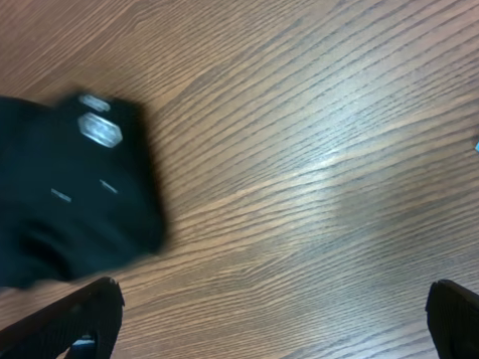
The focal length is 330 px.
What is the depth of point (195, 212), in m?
0.335
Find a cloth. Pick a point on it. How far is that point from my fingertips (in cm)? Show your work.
Where the fingertips would meet: at (273, 296), depth ≈ 9.5 cm
Cloth: at (58, 212), depth ≈ 33.8 cm
Forward = object depth - fingertip depth = 33.8 - 9.5 = 24.3 cm
Right of the fingertips ≈ -22.4 cm
Down from the fingertips ≈ 0.3 cm
Total distance = √(forward² + right² + down²) = √(24.3² + (-22.4)² + 0.3²) = 33.1 cm
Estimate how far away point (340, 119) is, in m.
0.286
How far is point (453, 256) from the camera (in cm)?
26.9
